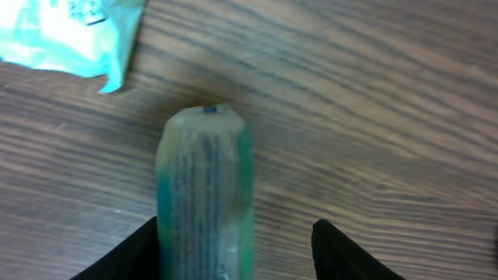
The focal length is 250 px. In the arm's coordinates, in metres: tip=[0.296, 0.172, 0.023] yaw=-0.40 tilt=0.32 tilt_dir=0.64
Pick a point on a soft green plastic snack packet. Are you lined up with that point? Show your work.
Soft green plastic snack packet: pixel (70, 36)
Spot straight below the gripper: (246, 231)
Error right in the picture: about -0.060 m
Error up in the picture: about 0.071 m
Picture right, in the arm's axes = (cos(yaw), sin(yaw)) = (cos(-0.40), sin(-0.40)) = (0.921, -0.389)
Picture up, in the arm's axes = (-sin(yaw), cos(yaw)) = (0.389, 0.921)
Move = error right * picture right + error up * picture up = -0.060 * (0.921, -0.389) + 0.071 * (0.389, 0.921) = (-0.028, 0.089) m
Goal = tip + move = (0.296, 0.172) + (-0.028, 0.089) = (0.268, 0.261) m
Length of the move = sqrt((-0.028)^2 + 0.089^2) = 0.093 m
Lined up (within 0.02 m)? 0.093 >= 0.02, so no
